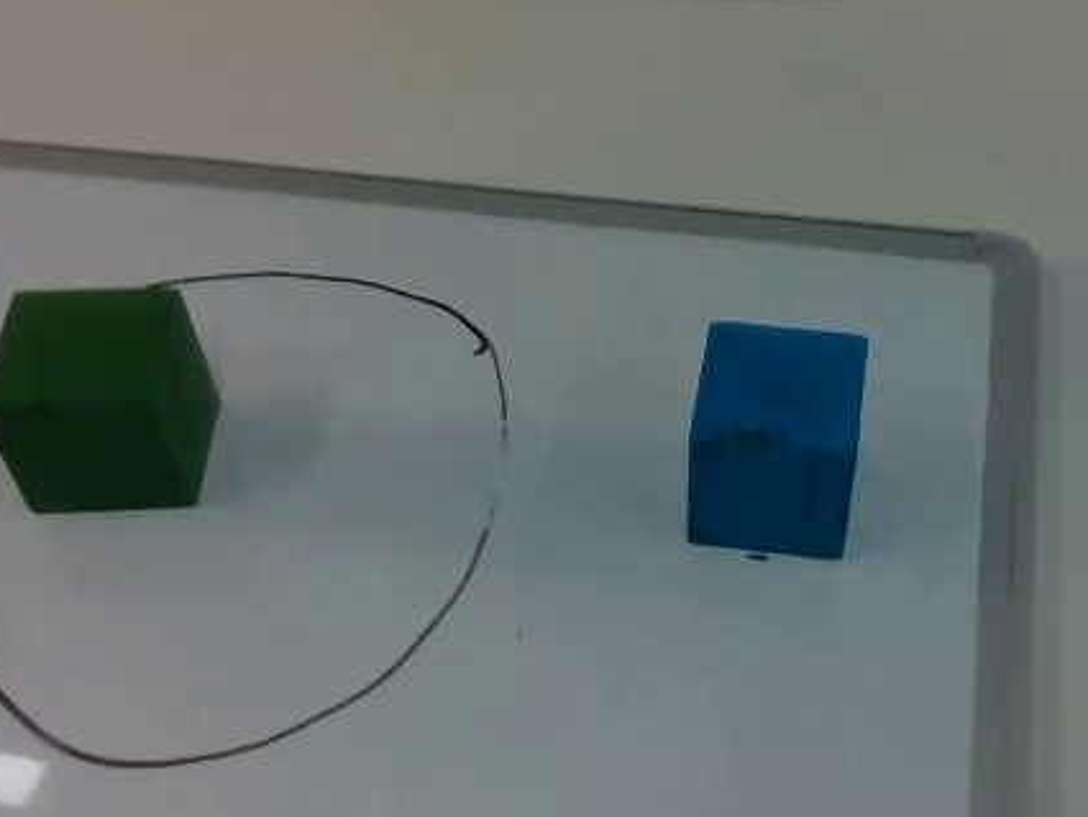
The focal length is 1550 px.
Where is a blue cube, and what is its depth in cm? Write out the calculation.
Pixel: (776, 436)
Opposite edges: (761, 557), (786, 327)
Apparent span = √((786 − 761)² + (557 − 327)²) = 231 px
True span ≈ 7.1 cm
Depth = focal length × true span ÷ apparent span = 1550 × 7.1 ÷ 231 = 47.6 cm
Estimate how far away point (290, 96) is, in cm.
64.1
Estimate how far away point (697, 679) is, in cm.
45.0
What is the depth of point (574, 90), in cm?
64.7
